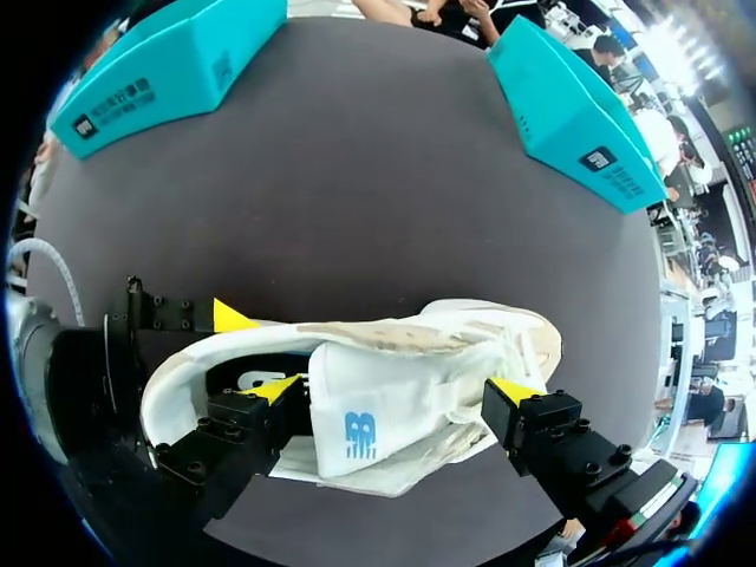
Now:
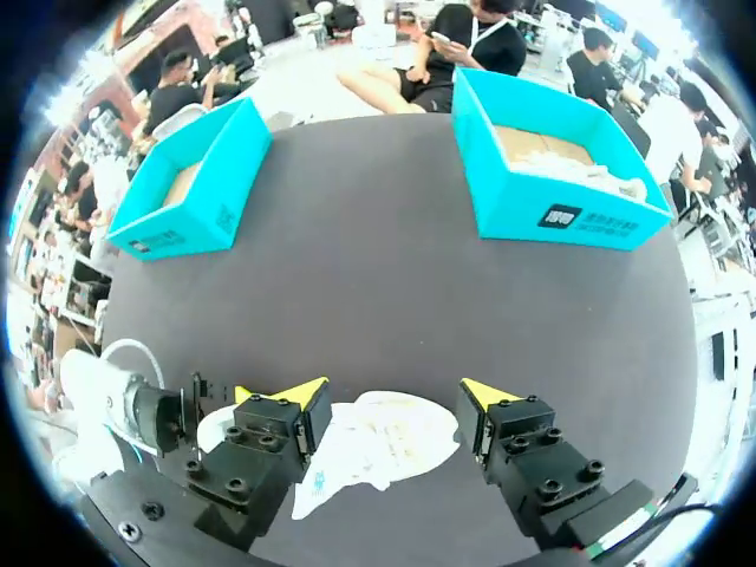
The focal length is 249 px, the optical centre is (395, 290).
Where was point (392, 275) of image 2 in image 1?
[450, 162]
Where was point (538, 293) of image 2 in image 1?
[572, 220]
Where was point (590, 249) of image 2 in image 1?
[600, 200]
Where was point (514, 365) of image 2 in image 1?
[562, 284]
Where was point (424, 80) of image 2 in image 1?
[435, 23]
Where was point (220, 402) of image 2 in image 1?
[179, 334]
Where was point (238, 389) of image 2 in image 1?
[216, 303]
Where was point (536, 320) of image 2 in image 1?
[573, 245]
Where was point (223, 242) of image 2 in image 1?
[209, 100]
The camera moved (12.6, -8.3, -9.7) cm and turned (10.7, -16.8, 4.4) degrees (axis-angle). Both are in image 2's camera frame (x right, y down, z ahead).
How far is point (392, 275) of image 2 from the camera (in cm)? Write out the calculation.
Match in image 1: (450, 162)
Lens distortion: too large to triangulate
Depth by eye ≈ 33.5 cm
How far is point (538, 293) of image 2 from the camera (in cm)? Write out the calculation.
Match in image 1: (572, 220)
Lens distortion: too large to triangulate
Depth by eye ≈ 31.7 cm
